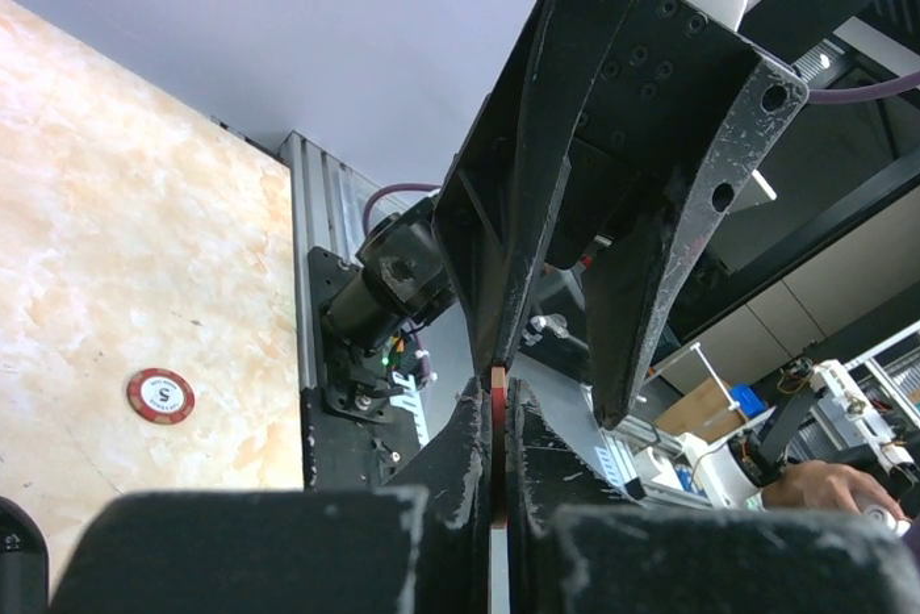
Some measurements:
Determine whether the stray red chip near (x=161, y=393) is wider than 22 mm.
Yes.
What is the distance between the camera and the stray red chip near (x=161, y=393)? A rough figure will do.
14 in.
